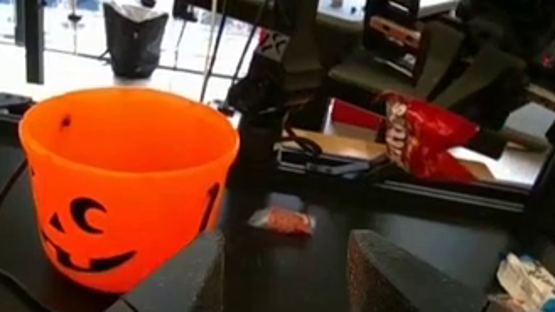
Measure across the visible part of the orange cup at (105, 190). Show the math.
True size ≈ 15.5 cm
Endpoints: (35, 205), (230, 165)
Size in pixels = √((230 - 35)² + (205 - 165)²) = 199 px
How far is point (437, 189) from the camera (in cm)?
69.2
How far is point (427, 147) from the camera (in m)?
0.31
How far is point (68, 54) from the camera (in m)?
3.48
